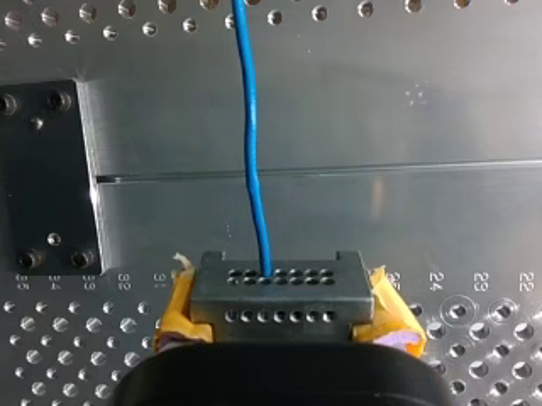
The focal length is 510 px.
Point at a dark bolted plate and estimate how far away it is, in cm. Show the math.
Pixel: (44, 173)
Edge pixels: (31, 82), (57, 274)
Apparent size = sqrt((57 - 31)^2 + (274 - 82)^2) = 194 px
Actual size ≈ 9.9 cm
Depth = focal length * actual size / apparent size = 510 * 9.9 / 194 = 26.0 cm
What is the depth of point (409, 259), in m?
0.244
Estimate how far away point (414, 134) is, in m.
0.232
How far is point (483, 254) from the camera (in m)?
0.238
